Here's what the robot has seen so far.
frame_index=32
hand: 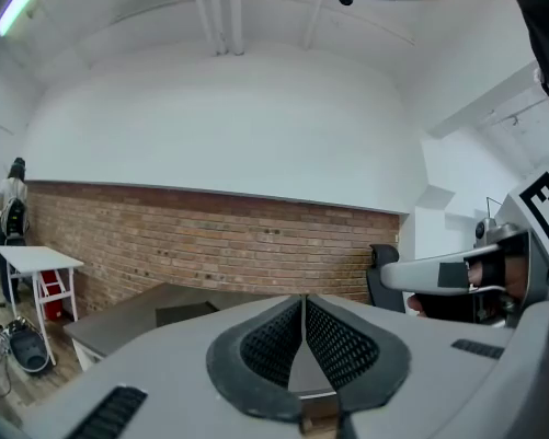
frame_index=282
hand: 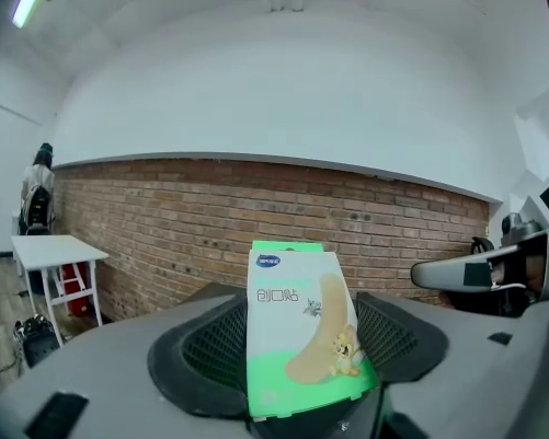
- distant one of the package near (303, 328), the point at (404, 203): The point at (404, 203).
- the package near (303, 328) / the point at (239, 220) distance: 808 mm.
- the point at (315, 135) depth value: 690 mm.
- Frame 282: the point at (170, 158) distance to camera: 943 mm.
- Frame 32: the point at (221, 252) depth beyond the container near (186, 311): 513 mm.
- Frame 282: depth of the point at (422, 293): 692 mm.
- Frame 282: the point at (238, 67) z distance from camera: 760 mm.
